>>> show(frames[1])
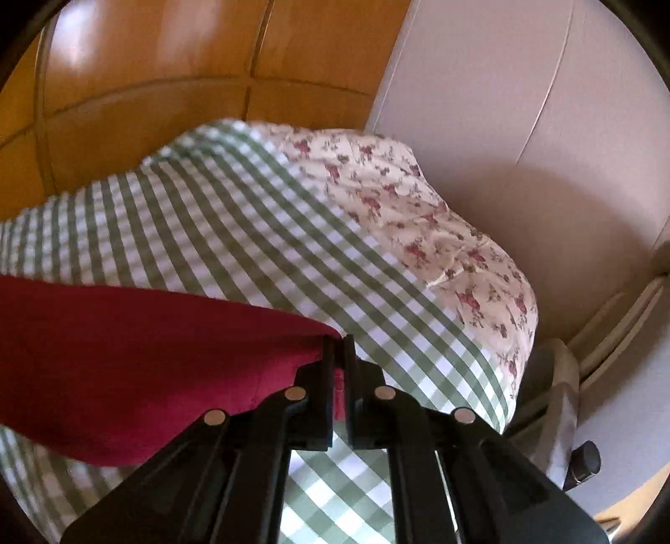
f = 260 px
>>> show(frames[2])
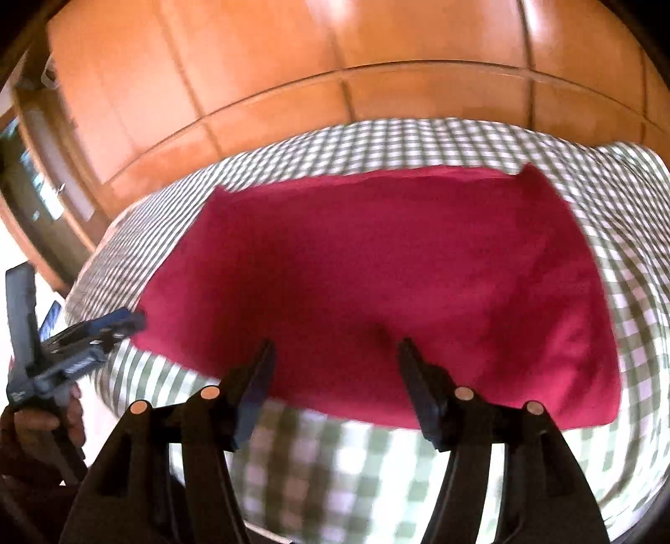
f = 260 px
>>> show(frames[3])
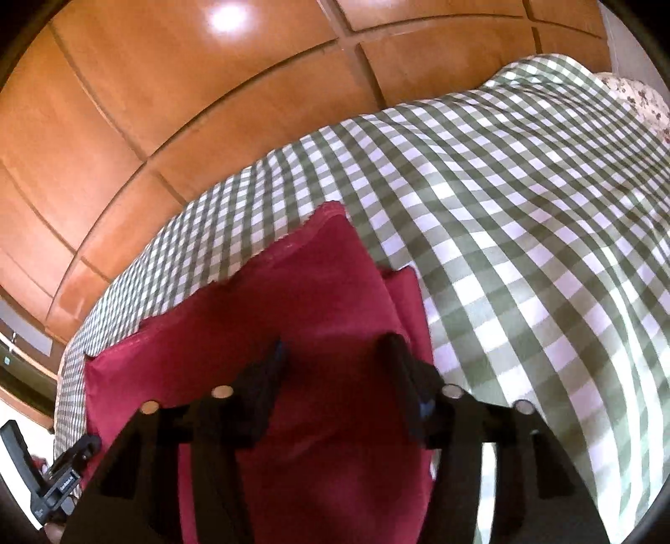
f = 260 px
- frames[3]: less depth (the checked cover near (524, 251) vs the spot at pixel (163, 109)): the checked cover near (524, 251)
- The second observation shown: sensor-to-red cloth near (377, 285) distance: 19.0 centimetres
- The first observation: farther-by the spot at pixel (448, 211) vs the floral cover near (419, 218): 6.3 centimetres
